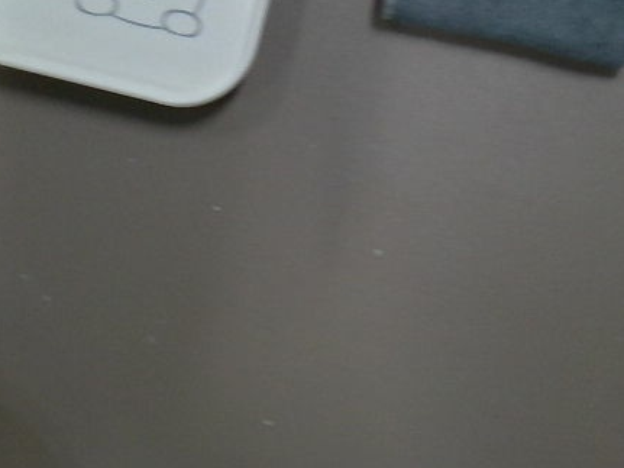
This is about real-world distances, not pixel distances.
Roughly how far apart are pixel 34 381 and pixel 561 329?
0.252 metres

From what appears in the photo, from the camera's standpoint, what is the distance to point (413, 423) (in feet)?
1.035

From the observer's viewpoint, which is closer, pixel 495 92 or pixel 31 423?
pixel 31 423

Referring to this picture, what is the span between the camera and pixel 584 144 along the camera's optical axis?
32.9 cm

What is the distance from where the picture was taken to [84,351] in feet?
1.022

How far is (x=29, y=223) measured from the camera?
315 mm

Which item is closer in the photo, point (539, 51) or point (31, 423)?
point (31, 423)

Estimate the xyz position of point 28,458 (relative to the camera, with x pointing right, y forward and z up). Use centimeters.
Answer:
(-13.3, 30.7, -10.5)

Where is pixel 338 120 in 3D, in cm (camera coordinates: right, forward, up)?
(1.2, 32.4, 5.4)

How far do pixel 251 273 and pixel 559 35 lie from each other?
0.185 meters

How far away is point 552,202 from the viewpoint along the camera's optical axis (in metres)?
0.326

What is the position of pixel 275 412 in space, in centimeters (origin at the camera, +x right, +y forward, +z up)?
(-1.7, 31.3, -8.4)

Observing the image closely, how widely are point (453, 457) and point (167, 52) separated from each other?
235 millimetres

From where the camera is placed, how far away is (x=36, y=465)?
0.306 meters

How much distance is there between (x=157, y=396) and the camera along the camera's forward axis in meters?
0.311

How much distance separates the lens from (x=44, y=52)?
1.035 ft

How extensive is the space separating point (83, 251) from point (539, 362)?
0.224 m

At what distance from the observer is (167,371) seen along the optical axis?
31.2 cm

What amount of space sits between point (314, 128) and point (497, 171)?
0.295 ft

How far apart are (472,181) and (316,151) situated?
7.6 cm
